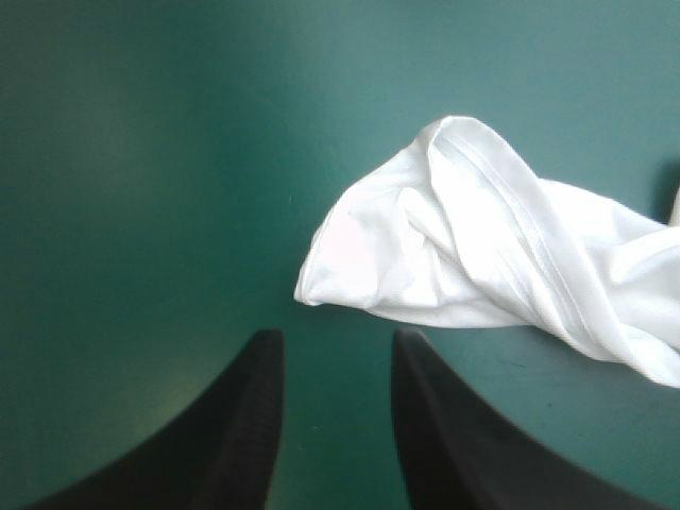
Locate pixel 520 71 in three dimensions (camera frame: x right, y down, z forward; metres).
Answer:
(0.104, -0.089, 0.300)

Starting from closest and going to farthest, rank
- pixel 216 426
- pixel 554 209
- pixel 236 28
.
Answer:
1. pixel 216 426
2. pixel 554 209
3. pixel 236 28

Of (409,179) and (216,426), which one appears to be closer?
(216,426)

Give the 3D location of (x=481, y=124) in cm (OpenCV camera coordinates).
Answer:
(7.8, -5.6, 28.3)

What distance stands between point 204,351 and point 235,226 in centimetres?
7.3

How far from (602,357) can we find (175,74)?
28.6 centimetres

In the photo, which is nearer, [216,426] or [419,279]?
[216,426]

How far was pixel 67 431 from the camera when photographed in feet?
0.994

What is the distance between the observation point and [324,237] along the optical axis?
0.281m

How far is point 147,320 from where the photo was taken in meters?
0.306

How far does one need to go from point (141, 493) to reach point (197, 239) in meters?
0.257

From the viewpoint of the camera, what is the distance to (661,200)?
28.1cm

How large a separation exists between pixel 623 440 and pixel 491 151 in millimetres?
161

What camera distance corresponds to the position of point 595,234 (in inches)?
10.96

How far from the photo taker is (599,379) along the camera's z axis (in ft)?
0.894

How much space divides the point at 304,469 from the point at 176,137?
0.205 m

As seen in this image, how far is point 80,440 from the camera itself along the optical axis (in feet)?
0.988

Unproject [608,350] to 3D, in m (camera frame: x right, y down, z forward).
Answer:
(0.128, 0.057, 0.249)

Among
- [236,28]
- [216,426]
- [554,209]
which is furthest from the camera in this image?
[236,28]

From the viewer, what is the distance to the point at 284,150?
0.311m

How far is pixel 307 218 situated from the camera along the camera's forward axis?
30.3 centimetres

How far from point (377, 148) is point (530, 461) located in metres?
0.248
